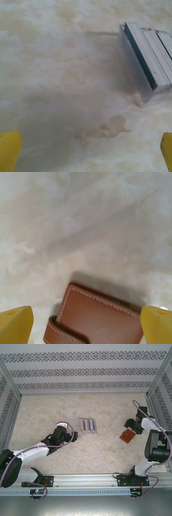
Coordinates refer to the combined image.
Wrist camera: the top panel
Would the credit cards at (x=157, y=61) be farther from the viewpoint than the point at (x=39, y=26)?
no
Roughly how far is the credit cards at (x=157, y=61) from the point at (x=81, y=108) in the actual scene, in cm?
11.0
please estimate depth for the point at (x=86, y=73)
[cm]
21.9
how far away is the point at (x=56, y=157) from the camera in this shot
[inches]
6.4
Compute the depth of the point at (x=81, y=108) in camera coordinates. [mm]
193
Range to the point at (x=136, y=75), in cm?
17.9
